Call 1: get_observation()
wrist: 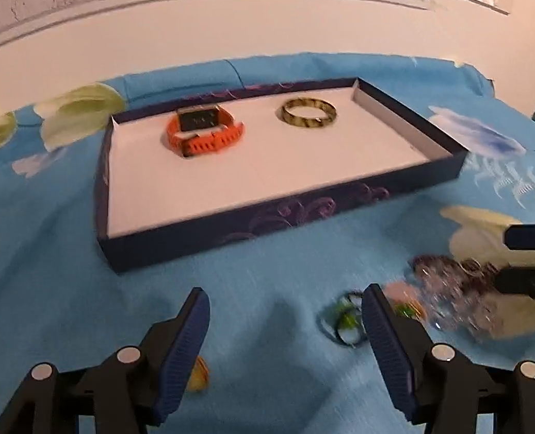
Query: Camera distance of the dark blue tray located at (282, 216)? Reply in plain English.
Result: 200 millimeters or so.
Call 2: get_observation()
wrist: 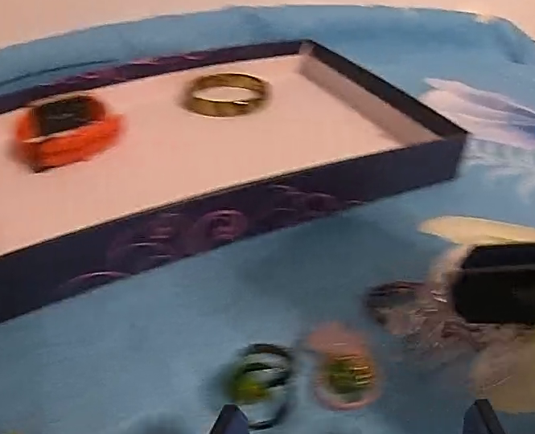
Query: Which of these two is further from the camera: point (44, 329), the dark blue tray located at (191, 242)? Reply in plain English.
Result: That would be the dark blue tray located at (191, 242).
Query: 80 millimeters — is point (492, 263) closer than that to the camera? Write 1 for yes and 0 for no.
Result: 0
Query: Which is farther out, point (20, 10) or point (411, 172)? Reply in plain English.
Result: I'd go with point (20, 10).
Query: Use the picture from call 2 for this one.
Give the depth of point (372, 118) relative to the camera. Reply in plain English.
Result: Its depth is about 342 millimeters.
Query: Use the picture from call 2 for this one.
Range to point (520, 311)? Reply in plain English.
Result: Roughly 131 millimeters from the viewpoint.
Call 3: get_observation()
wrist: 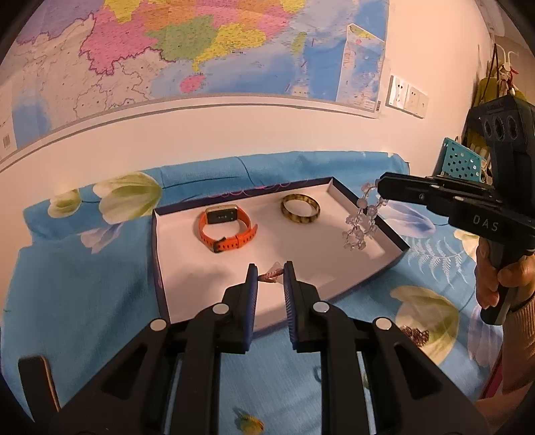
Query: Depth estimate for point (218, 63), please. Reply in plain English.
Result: About 238 millimeters from the camera.
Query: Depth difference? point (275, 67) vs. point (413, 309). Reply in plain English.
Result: Something like 86 millimeters.
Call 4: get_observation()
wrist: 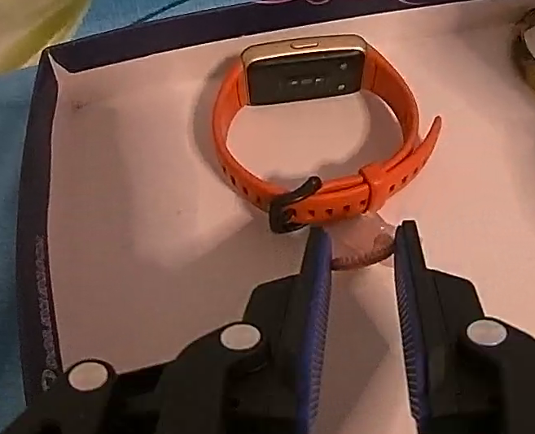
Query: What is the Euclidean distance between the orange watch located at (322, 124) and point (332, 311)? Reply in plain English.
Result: Around 65 millimeters, point to point.
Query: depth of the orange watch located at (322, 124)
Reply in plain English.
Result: Depth: 168 millimeters.
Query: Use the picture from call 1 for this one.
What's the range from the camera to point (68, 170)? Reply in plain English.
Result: It's roughly 261 millimeters from the lens.
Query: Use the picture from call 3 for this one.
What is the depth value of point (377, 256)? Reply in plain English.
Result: Roughly 255 millimeters from the viewpoint.
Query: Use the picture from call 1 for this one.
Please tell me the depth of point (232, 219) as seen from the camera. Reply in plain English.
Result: Maybe 186 millimeters.
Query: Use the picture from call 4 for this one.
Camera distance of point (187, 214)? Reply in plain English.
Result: The depth is 156 millimeters.
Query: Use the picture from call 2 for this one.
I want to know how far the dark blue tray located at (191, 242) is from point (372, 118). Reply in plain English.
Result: Approximately 185 millimeters.
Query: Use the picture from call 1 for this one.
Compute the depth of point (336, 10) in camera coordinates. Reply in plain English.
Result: 377 millimeters.
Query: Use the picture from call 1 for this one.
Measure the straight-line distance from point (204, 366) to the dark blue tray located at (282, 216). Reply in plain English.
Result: 103 millimeters
